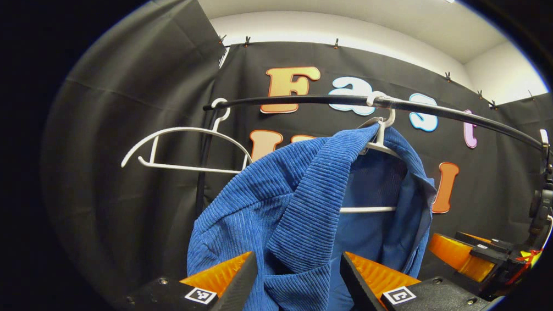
Which one's further back, pixel (250, 137) or the black rail at (418, 106)? Answer: pixel (250, 137)
Between pixel (213, 242) and pixel (350, 225), which is further from where the shot was taken? Answer: pixel (350, 225)
Which is nearer in depth, pixel (153, 152) or the blue jacket at (302, 217)? Answer: the blue jacket at (302, 217)
Verify: pixel (224, 114) has smaller depth from the camera than pixel (303, 221). Answer: no
What is the Euclidean distance between pixel (213, 242) and the blue jacket at (302, 217)? Roughly is fine. Answer: 8 cm
Depth estimate for pixel (343, 221), please. Roughly is fine. Answer: 21 cm
Please determine how far apart pixel (303, 221) and the black rail at (418, 106) are. Roughly is fine. Answer: 24 cm
